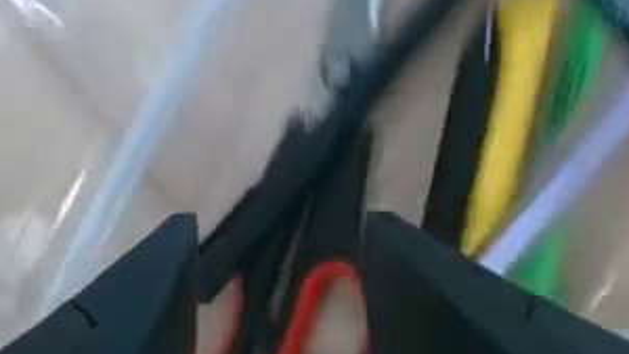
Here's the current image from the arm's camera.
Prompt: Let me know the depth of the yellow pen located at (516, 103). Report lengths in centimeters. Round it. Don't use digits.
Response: Eighteen centimetres.

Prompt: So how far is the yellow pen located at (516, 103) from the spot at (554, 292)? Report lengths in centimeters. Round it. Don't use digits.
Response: Five centimetres.

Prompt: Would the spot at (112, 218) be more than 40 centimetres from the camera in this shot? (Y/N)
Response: N.

